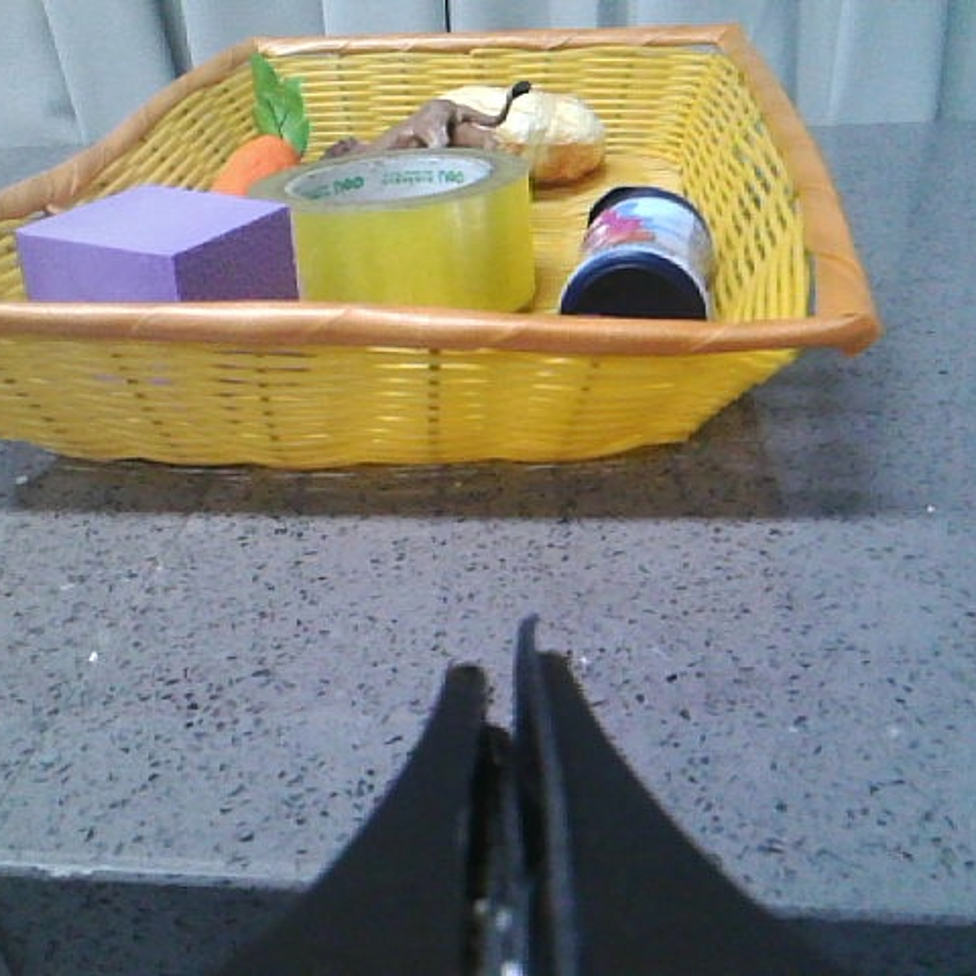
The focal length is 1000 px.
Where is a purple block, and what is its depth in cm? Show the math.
Location: (149, 247)
Opposite edges: (17, 244), (291, 244)
Size in pixels = 291 - 17 = 274 px
Physical size ≈ 8.2 cm
Depth = focal length * physical size / size in pixels = 1000 * 8.2 / 274 = 29.9 cm
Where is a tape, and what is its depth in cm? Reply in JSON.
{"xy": [413, 224], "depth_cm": 35.2}
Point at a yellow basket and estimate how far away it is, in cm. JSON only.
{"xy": [456, 407], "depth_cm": 27.5}
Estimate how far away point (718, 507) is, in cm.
28.5
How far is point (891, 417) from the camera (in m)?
0.327
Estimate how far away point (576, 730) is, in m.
0.094
